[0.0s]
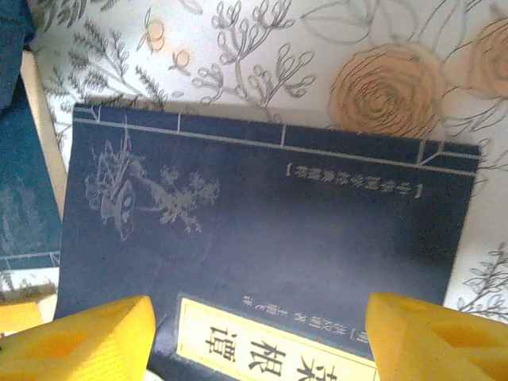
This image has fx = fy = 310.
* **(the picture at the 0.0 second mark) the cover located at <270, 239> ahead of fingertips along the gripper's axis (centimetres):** 3.9
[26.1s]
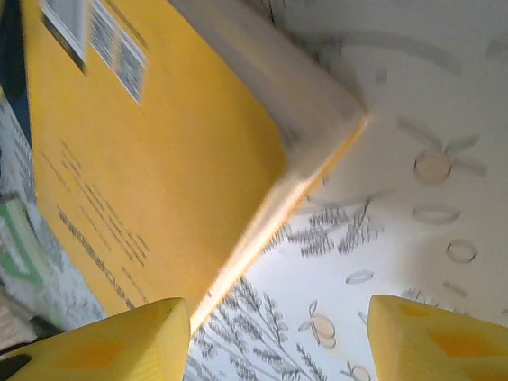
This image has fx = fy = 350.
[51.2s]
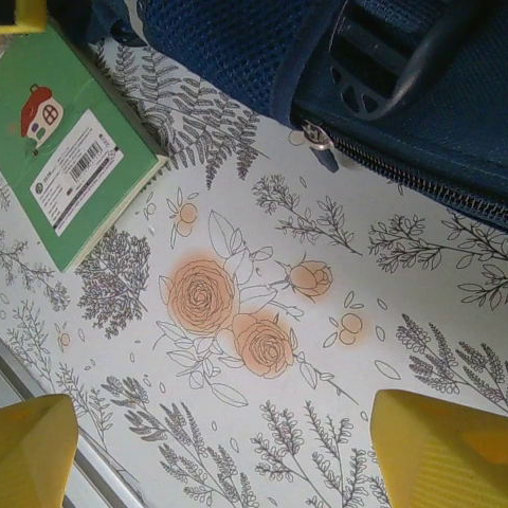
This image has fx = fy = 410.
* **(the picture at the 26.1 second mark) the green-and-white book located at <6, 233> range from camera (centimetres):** 36.1
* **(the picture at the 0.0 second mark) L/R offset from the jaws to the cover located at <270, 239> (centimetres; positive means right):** +0.5
